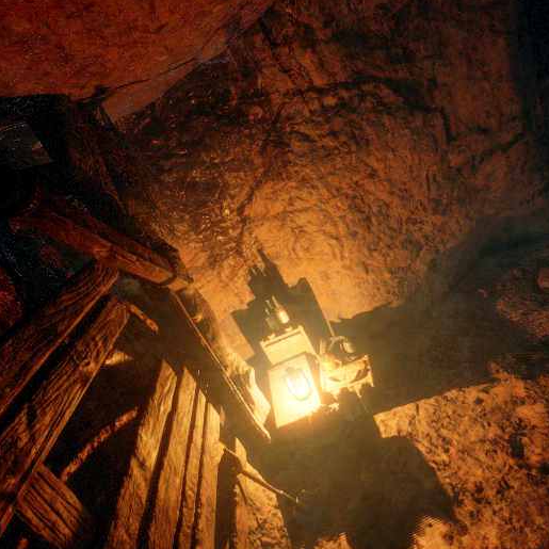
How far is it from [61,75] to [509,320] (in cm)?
562

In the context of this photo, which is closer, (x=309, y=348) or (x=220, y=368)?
(x=220, y=368)

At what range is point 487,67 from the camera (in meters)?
4.36

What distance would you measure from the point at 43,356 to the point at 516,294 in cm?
575

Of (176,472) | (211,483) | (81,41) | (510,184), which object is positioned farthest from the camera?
(510,184)

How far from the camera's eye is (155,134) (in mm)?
4463

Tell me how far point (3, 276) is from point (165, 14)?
2.06 m

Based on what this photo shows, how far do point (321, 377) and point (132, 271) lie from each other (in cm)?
291

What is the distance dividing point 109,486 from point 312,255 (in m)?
3.78

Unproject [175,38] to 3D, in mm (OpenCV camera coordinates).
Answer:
(-760, -1798, 2524)

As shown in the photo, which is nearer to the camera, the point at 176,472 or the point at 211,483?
the point at 176,472

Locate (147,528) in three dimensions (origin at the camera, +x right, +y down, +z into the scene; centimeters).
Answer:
(-71, 141, 189)

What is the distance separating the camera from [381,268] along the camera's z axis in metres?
5.31

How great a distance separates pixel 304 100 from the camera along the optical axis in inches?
168

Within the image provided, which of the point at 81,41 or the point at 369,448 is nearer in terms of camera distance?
the point at 81,41

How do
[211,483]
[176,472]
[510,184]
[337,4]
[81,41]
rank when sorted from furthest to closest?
[510,184] → [337,4] → [211,483] → [176,472] → [81,41]

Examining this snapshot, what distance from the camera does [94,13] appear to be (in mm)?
1809

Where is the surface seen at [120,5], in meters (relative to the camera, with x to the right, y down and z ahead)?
(-0.87, -1.52, 1.84)

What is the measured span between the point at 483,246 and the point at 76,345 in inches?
245

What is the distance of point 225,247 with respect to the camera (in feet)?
17.0

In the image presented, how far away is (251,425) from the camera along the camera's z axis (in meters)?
3.77

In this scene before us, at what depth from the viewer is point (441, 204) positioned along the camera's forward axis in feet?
17.7

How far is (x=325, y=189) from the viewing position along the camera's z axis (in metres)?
4.78
